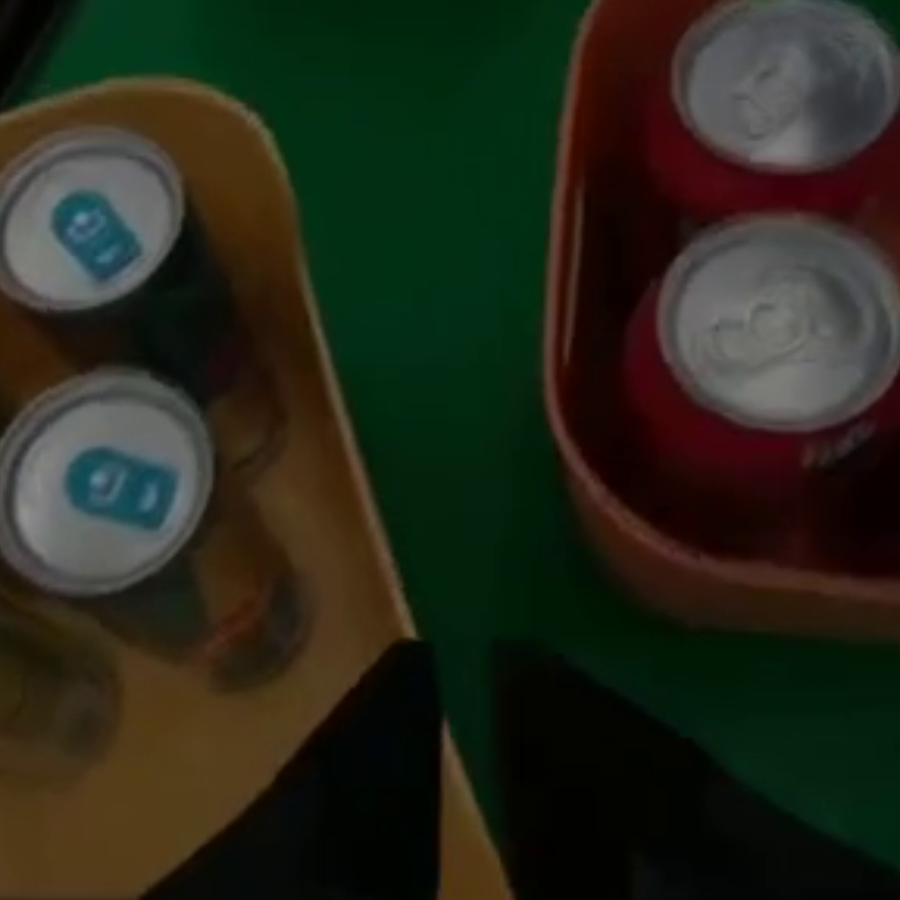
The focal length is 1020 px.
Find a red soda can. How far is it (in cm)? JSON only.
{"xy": [770, 326], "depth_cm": 23.2}
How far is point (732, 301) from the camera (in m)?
0.236
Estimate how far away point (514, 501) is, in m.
0.355
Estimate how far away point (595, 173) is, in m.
0.283
